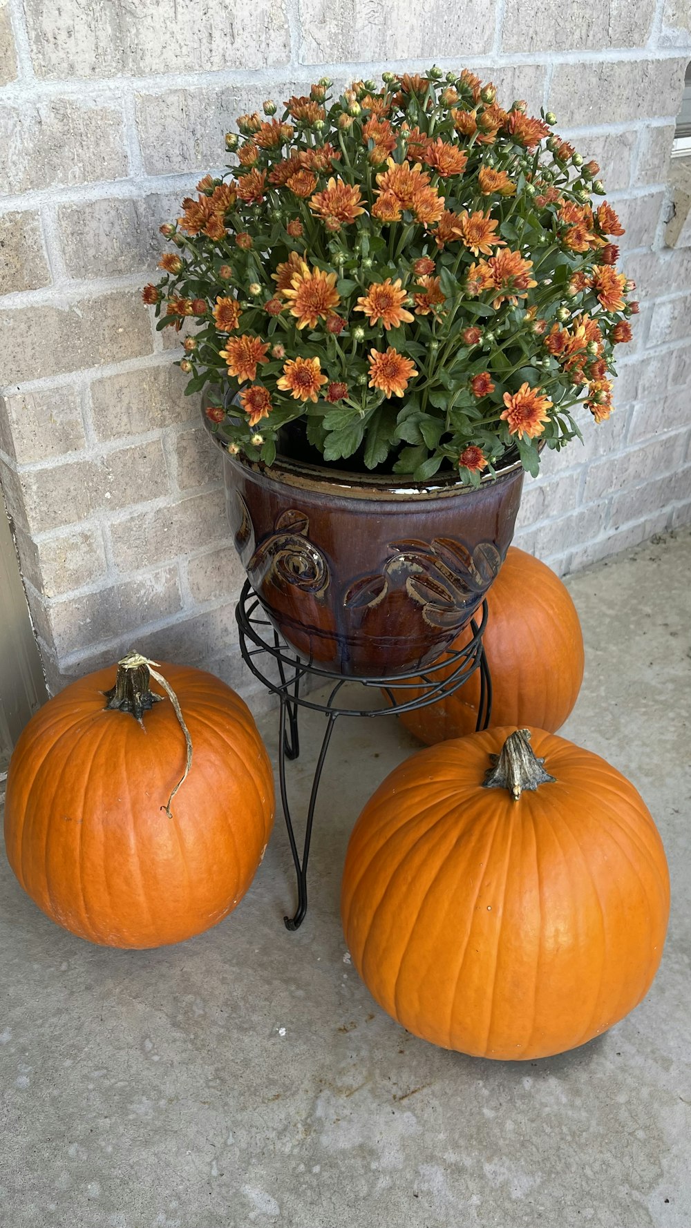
Query: Estimate depth: the potted plant at (390,348). Report lengths in meters.
Result: Looks like 1.21 m.
Query: From the camera's point of view, which is nearer: the large orange pumpkin at (506,896) or the point at (90,531)?
Result: The closer one is the large orange pumpkin at (506,896).
Query: From the camera's point of view, is the brown glazed planter at (369,559) or the point at (687,1004) farther away?
Result: the point at (687,1004)
Query: Depth of the light gray brick at (108,610) from the viewer? Report lengths in meters.
Result: I'd say 1.69 m.
Query: Could you work out the distance between the large orange pumpkin at (506,896) and the light gray brick at (108,610)? Report lengths in meters.
Result: approx 0.64 m
Query: Where along the depth axis is the point at (184,416), counting from the camera? Report lengths in meters.
Result: I'd say 1.63 m.
Query: How far is the point at (169,996) from me, looking through this camera? Report lengths in meters.
Result: Depth: 1.54 m.
